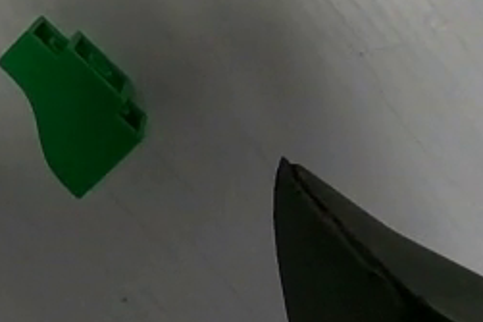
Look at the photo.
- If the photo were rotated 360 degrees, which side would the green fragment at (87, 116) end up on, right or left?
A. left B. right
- A
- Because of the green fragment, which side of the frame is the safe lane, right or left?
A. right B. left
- A
